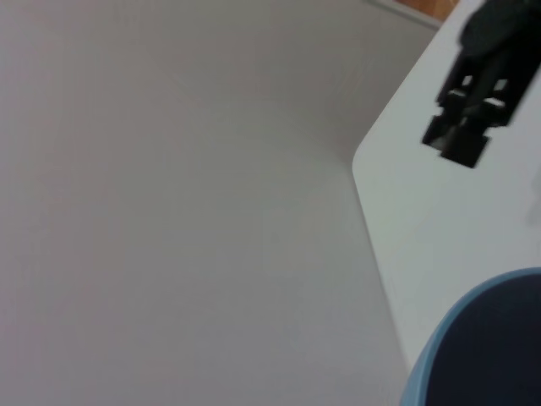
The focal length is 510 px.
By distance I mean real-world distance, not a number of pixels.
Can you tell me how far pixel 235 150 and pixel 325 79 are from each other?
20.5cm

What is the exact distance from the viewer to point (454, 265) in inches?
19.12

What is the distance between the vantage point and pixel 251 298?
507 millimetres

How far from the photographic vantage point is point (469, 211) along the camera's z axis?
481 millimetres

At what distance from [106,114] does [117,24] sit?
0.17 m

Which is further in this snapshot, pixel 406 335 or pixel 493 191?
pixel 406 335

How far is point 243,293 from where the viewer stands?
506mm

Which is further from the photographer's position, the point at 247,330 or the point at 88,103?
the point at 88,103

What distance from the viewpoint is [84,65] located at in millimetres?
609

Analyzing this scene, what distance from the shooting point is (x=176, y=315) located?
0.46 metres

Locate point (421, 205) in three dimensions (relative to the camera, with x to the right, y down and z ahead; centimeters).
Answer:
(16.8, 0.1, 55.5)

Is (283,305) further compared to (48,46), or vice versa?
(48,46)

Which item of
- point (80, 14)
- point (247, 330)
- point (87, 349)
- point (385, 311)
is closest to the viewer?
point (87, 349)

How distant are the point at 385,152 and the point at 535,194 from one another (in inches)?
9.88

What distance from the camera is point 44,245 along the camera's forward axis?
1.476ft

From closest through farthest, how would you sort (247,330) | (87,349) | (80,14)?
(87,349)
(247,330)
(80,14)

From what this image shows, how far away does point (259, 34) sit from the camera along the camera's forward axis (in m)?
0.74

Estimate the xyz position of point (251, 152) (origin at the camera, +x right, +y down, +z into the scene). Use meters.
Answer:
(-0.017, -0.065, 0.637)

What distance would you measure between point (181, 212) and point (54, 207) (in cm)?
12.2

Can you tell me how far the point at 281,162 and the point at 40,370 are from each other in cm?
36.9

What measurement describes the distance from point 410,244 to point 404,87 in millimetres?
203

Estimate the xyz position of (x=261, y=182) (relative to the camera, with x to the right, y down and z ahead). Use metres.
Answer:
(-0.004, -0.027, 0.614)

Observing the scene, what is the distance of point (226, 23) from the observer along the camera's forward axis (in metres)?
0.74
